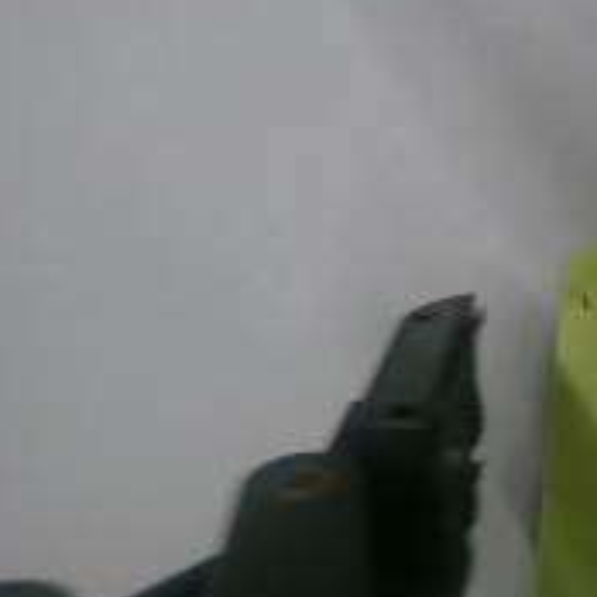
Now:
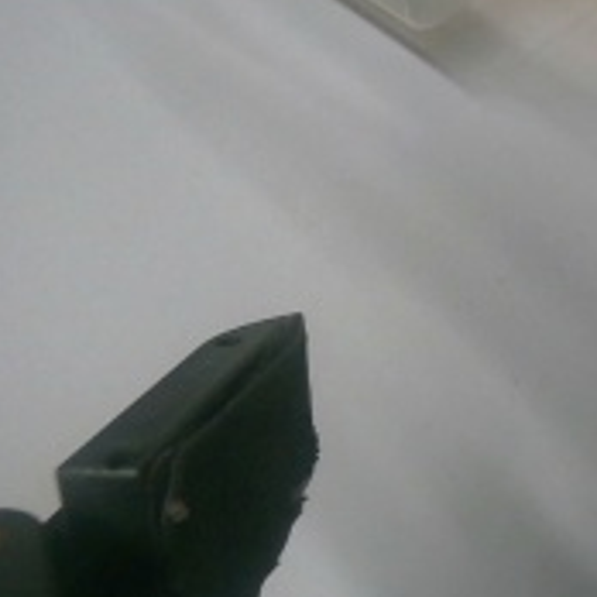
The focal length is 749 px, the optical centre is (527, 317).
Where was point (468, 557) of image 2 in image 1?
out of view
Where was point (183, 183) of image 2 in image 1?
[377, 174]
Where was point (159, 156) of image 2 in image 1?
[344, 113]
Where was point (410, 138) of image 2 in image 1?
out of view
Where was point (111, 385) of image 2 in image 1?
hidden
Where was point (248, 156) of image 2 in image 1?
[481, 145]
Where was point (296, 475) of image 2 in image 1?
on the gripper
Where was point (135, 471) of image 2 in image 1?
on the gripper
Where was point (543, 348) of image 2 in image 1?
out of view
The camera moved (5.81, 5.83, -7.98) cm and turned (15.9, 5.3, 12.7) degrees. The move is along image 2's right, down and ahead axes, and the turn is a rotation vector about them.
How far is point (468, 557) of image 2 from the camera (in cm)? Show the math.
Match in image 1: out of view, so can't triangulate
Depth by eye ≈ 16.3 cm
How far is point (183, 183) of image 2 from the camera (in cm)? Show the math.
Match in image 1: (377, 174)
Lens distortion: small
Corrected for the turn = (377, 174) rotated by (-15.9, -5.3, -12.7) degrees = (300, 426)
Parallax in y = 426 − 183 = 243 px
Pixels from centre = 426 − 317 = 109 px
Depth = (focal length × move down − pixels from centre × move ahead) / parallax = (749 × 5.83 − 109 × (-7.98)) / 243 = (4366.67 − (-869.82)) / 243 = 5236.49 / 243 = 21.5 cm
